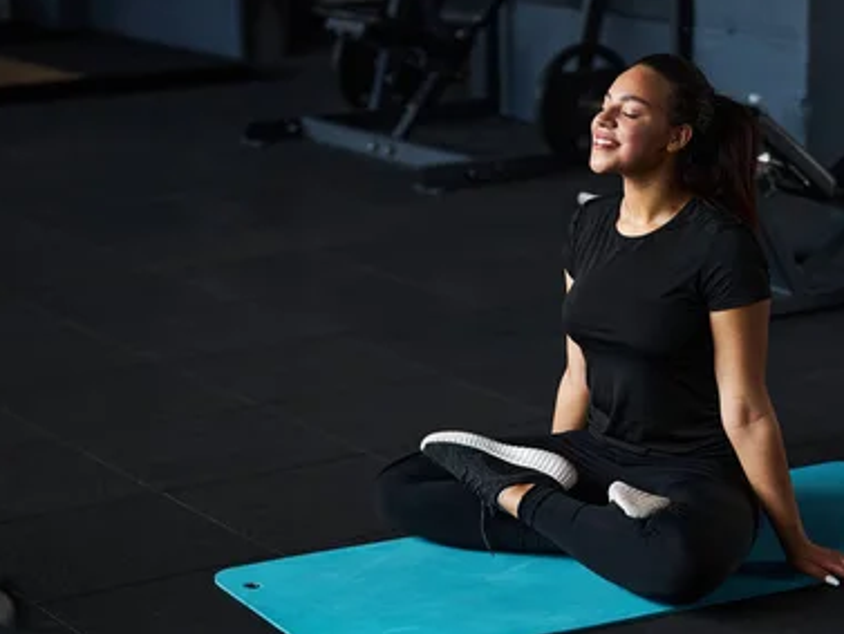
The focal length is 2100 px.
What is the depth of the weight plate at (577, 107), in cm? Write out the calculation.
Edges: (598, 43), (552, 153)
Actual size: about 34.2 cm
Size in pixels = sqrt((598 - 552)^2 + (153 - 43)^2) = 119 px
Distance from the camera = focal length * actual size / size in pixels = 2100 * 34.2 / 119 = 603.5 cm
